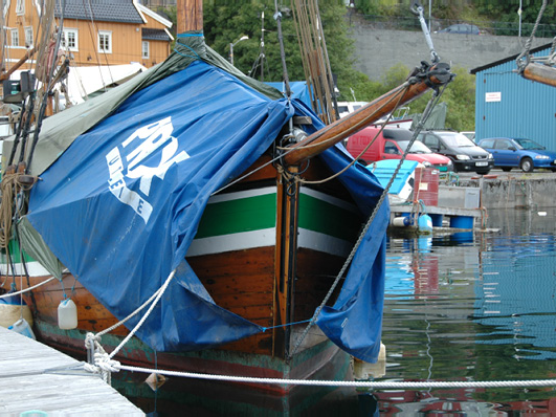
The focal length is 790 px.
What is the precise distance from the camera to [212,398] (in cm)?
816

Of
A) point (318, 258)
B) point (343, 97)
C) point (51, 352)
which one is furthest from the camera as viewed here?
point (343, 97)

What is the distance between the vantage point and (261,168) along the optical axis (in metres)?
7.53

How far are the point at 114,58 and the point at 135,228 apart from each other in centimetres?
3408

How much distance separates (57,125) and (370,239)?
4.69 m

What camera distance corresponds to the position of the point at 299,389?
829 cm

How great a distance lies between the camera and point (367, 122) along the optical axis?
7.21 metres

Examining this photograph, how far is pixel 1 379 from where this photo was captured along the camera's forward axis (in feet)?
19.7

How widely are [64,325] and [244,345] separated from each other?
209 centimetres

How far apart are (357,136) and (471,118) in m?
27.9

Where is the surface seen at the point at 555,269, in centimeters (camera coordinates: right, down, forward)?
(567, 125, 1621)

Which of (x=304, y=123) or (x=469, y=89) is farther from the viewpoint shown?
(x=469, y=89)

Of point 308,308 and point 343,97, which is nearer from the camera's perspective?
point 308,308

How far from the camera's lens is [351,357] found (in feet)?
31.4

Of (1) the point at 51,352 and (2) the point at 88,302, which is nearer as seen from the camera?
(1) the point at 51,352

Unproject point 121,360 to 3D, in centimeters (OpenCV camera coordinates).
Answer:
(-181, 176, 919)

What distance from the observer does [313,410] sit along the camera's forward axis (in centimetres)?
777

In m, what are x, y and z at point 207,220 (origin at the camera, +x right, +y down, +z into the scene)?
(-0.70, 0.12, 7.95)

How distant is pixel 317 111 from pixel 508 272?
7878mm

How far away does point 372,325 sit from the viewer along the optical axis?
7.96 meters

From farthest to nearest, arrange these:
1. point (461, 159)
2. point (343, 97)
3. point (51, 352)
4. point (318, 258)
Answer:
point (343, 97) > point (461, 159) > point (318, 258) > point (51, 352)

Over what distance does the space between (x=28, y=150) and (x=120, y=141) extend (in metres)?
1.98

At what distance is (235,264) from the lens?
791cm
